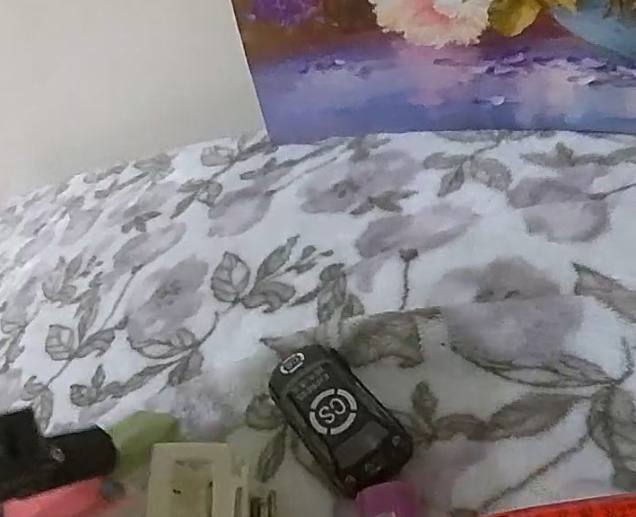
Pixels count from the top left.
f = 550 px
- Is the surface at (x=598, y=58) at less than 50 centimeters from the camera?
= Yep.
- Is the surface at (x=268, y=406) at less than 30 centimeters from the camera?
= Yep.
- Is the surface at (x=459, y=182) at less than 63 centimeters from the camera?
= Yep.
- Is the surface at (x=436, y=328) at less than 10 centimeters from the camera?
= Nope.
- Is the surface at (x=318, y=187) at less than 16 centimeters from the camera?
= Nope.
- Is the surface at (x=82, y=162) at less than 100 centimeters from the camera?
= Yep.
